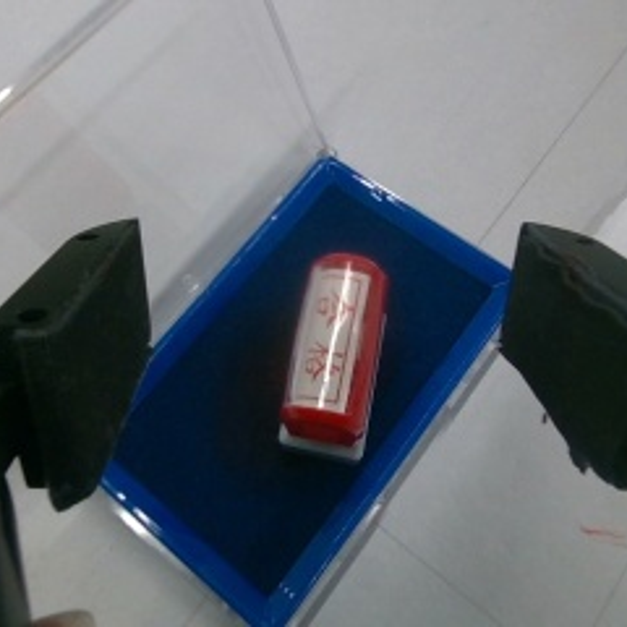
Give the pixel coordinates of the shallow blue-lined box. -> <220, 458>
